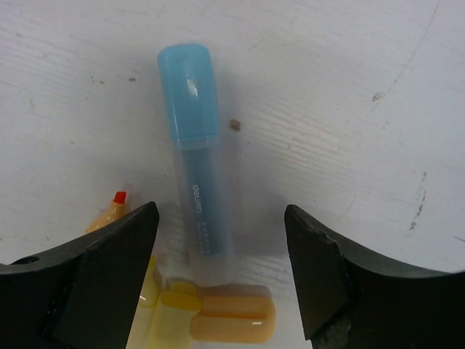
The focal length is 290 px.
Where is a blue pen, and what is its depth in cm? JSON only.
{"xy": [184, 65], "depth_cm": 12.2}
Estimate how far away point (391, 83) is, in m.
0.142
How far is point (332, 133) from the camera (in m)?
0.146
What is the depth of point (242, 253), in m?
0.157
